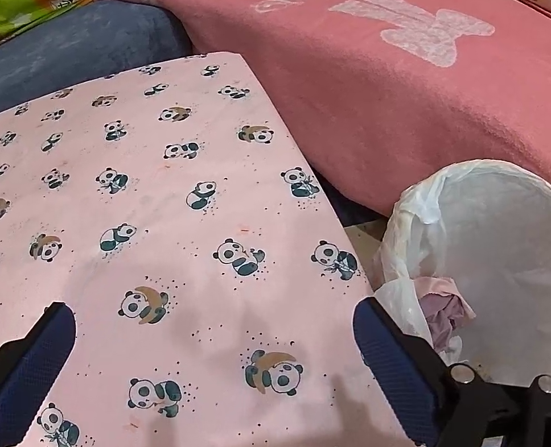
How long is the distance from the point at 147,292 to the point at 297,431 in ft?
0.46

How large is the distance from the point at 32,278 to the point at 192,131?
0.21 metres

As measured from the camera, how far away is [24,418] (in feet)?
0.20

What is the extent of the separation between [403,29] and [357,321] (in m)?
0.45

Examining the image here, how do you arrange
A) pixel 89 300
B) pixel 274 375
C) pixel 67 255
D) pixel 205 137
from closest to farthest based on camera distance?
pixel 274 375
pixel 89 300
pixel 67 255
pixel 205 137

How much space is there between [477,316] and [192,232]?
1.230ft

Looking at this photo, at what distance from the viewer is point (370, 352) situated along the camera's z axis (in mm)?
104

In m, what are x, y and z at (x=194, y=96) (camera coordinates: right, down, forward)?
(-0.093, -0.150, 0.387)

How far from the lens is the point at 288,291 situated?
23.6cm

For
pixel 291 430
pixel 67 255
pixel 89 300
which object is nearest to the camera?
pixel 291 430

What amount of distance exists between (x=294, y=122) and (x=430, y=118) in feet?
0.79

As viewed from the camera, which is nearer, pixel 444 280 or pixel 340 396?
pixel 340 396

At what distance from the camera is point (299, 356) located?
0.21 metres

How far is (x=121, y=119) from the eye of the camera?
0.36 m

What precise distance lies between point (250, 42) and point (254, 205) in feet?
1.18

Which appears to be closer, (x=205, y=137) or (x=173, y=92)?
(x=205, y=137)

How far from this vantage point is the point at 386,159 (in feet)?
1.44

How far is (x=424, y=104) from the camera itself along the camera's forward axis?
36.0 cm

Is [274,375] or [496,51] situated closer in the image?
[274,375]

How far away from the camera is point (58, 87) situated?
556 millimetres

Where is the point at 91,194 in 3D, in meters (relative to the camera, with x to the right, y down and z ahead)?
(-0.170, -0.026, 0.293)

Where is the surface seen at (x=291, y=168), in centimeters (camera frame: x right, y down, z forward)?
(1.4, -4.8, 30.9)

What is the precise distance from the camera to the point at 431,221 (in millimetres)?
252
